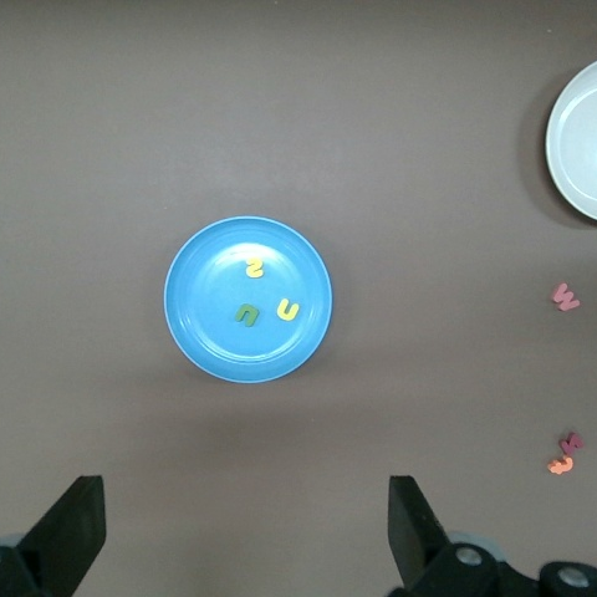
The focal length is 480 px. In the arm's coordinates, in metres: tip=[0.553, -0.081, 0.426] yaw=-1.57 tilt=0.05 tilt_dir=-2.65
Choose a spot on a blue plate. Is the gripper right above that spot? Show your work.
Blue plate: at (248, 295)
Where the gripper would land: (262, 308)
Gap right in the image ≈ -0.017 m
Gap up in the image ≈ 0.017 m
Image right, in the arm's axes = (cos(yaw), sin(yaw)) = (cos(-1.57), sin(-1.57)) = (0.001, -1.000)
Image up, in the arm's axes = (-sin(yaw), cos(yaw)) = (1.000, 0.001)
Move = gap right × image right + gap up × image up = -0.017 × (0.001, -1.000) + 0.017 × (1.000, 0.001) = (0.017, 0.017) m
New position = tip + move = (0.553, -0.081) + (0.017, 0.017) = (0.570, -0.064) m
Length of the move = √(0.017² + 0.017²) = 0.024 m
Lined up (within 0.02 m)? 0.024 ≥ 0.02, so no
